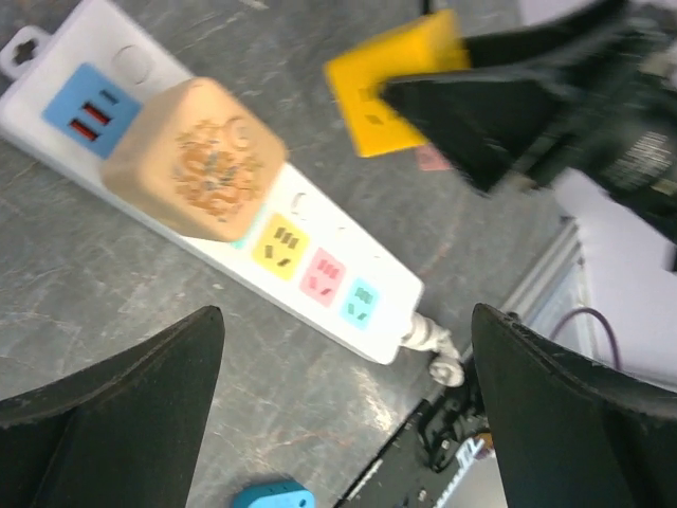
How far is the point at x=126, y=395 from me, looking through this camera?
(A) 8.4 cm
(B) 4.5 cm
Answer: A
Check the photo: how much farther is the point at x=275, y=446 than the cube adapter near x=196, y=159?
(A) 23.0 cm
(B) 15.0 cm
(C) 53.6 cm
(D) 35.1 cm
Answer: B
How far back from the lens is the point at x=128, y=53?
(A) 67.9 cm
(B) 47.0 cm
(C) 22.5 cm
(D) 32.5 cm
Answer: C
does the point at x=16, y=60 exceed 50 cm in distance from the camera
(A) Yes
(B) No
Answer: B
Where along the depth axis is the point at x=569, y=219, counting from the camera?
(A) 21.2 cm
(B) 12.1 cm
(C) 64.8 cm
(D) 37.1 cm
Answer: C
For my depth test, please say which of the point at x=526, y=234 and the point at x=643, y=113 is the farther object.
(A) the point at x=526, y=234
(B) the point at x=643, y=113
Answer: A
